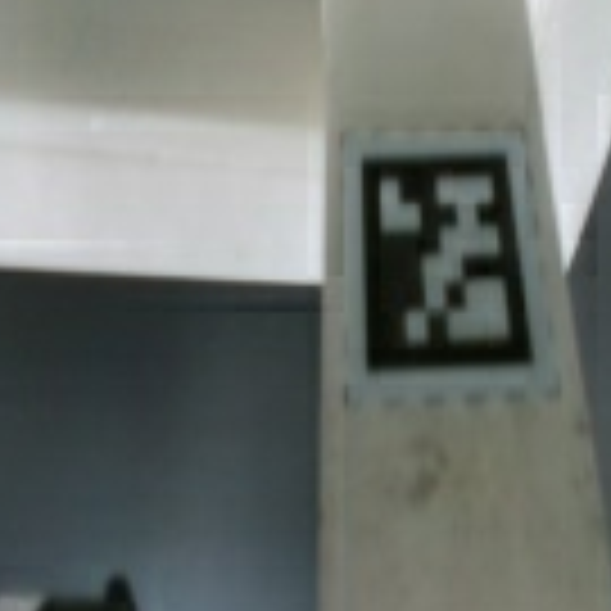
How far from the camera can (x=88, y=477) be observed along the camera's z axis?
0.251 meters

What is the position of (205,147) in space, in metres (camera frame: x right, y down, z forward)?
(-0.020, -0.018, 0.146)

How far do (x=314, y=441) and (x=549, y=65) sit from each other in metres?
0.130

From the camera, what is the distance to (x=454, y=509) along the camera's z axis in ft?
0.252

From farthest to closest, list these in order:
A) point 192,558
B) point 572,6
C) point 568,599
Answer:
point 192,558
point 572,6
point 568,599

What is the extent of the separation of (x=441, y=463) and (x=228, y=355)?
0.149 meters

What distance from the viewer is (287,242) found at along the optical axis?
0.158 m

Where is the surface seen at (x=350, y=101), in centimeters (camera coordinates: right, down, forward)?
(0.6, -1.6, 10.0)

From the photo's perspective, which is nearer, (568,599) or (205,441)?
(568,599)

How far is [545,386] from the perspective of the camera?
3.21 inches

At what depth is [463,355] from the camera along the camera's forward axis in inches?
3.31

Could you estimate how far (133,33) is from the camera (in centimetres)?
15.0

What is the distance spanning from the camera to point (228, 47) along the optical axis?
151 millimetres

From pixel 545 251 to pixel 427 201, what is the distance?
0.62 inches

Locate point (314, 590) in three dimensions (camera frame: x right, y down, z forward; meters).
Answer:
(0.004, 0.065, 0.293)

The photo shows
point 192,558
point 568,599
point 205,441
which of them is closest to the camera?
point 568,599

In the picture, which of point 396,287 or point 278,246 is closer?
point 396,287

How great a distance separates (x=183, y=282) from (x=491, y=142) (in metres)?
0.127

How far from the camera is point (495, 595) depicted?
2.88 inches

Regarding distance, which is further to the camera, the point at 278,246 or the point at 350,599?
the point at 278,246

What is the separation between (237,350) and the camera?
0.222 meters

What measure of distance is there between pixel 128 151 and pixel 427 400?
84 millimetres
